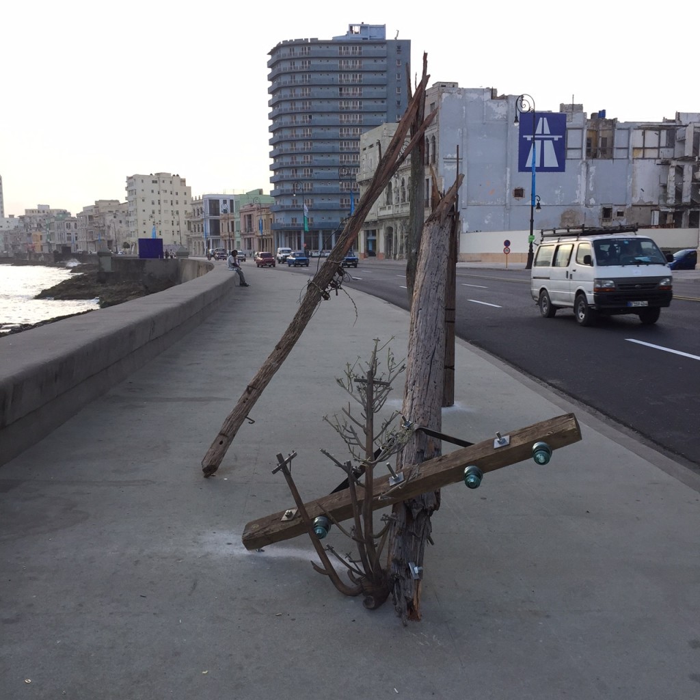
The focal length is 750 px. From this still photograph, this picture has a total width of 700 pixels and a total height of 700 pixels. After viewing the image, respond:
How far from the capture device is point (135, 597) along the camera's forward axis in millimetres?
3475

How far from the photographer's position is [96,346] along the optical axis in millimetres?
7422

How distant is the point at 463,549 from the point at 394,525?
1.01 m

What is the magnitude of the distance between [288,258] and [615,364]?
5676cm

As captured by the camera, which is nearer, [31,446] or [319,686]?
[319,686]

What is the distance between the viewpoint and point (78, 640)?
3082mm

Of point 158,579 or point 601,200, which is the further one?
point 601,200

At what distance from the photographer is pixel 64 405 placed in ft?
21.5

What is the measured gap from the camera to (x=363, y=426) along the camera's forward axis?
3057 mm

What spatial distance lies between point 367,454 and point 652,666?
1.39 m

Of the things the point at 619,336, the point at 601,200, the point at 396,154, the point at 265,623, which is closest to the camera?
the point at 265,623

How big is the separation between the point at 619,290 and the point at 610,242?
1.37 m

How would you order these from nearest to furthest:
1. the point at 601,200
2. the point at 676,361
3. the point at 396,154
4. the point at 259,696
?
the point at 259,696 → the point at 396,154 → the point at 676,361 → the point at 601,200

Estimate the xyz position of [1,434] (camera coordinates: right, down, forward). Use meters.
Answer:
(-2.44, 0.59, 5.24)

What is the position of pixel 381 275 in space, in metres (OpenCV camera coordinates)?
(1.69, -4.02, 40.50)

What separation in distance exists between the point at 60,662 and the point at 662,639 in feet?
8.05

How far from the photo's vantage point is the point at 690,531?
4352 millimetres

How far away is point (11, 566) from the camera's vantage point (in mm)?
3764

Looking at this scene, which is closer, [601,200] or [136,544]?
[136,544]

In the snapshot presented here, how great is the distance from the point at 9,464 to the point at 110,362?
2.78m

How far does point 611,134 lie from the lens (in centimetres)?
6981

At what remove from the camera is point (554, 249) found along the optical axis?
17.6m

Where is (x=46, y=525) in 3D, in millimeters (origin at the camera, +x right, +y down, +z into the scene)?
(-1748, 1011, 4305)
